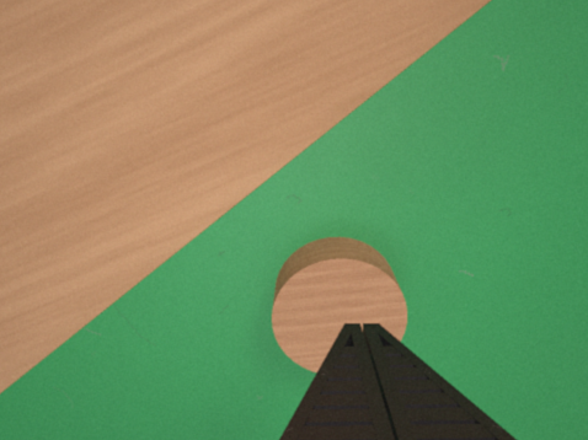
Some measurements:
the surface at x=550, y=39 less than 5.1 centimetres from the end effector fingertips no
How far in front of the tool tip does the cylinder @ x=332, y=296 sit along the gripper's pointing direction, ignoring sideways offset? 2 inches
